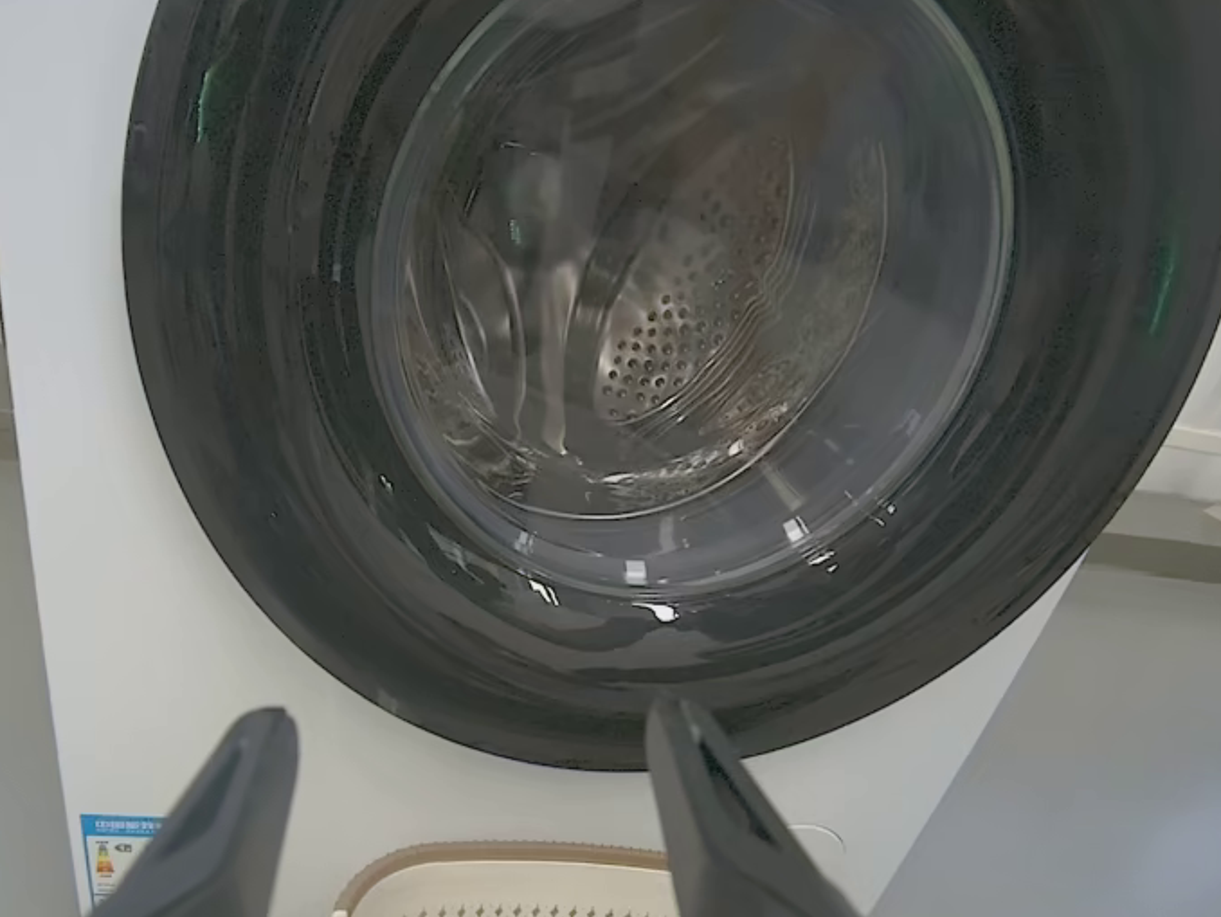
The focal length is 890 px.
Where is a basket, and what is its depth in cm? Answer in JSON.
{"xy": [494, 908], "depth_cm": 55.7}
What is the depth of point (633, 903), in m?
0.568
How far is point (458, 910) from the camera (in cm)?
55.0
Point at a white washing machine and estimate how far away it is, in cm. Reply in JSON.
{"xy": [615, 292], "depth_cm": 44.8}
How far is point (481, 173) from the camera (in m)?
0.391
